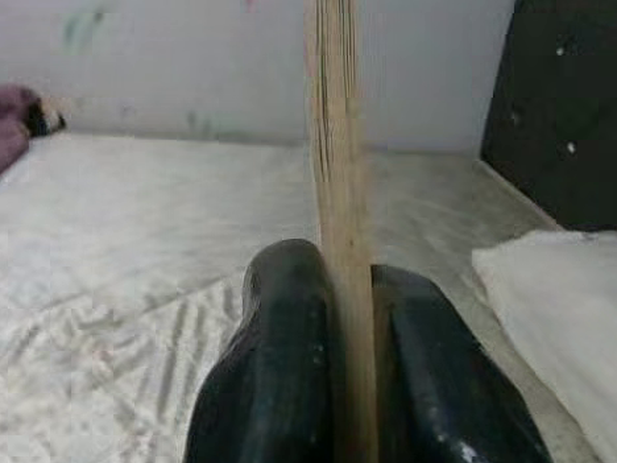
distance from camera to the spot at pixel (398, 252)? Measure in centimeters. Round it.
102
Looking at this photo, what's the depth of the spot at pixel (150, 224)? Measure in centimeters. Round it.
102
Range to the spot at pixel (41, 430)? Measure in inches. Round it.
22
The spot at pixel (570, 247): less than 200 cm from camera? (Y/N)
Y.
